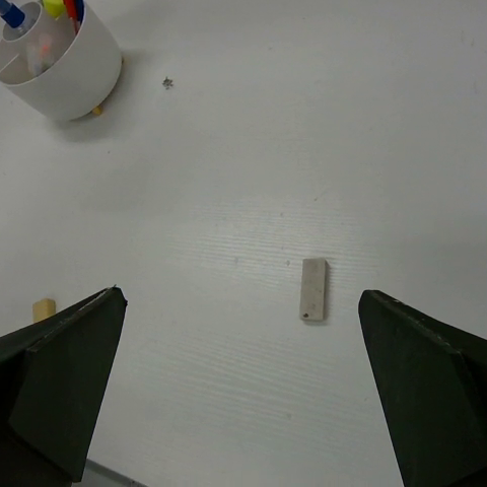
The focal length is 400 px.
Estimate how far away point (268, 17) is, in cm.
49.0
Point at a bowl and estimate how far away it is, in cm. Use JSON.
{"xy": [71, 71], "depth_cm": 47.4}
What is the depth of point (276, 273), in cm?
37.1
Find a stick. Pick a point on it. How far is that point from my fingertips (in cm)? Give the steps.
Where the fingertips would meet: at (239, 297), depth: about 14.9 cm
Stick: at (314, 289), depth: about 34.6 cm
Ahead = object depth - fingertip depth = 34.6 - 14.9 = 19.7 cm
Right of the fingertips: about 6.5 cm
Down from the fingertips: about 2.1 cm
Straight-line distance = sqrt(ahead^2 + right^2 + down^2) = sqrt(19.7^2 + 6.5^2 + 2.1^2) = 20.9 cm
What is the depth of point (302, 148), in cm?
40.7
